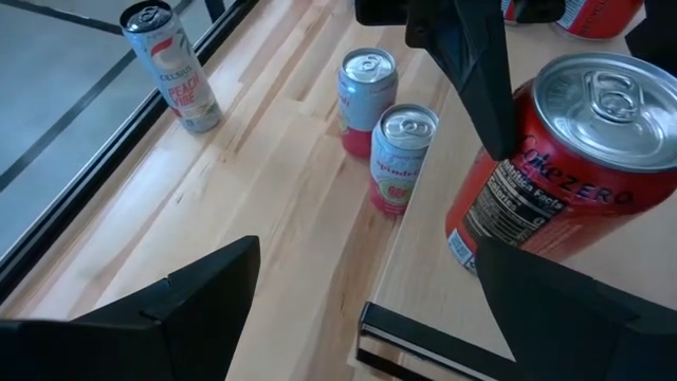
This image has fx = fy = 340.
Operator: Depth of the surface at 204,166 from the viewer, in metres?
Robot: 0.440 m
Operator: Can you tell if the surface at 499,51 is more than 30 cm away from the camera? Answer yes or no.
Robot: No
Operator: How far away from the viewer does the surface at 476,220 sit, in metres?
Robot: 0.168 m
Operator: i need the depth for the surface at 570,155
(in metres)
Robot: 0.113 m
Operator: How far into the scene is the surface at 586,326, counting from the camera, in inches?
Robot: 2.6 in
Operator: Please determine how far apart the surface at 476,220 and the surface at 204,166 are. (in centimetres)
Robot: 36.7 cm
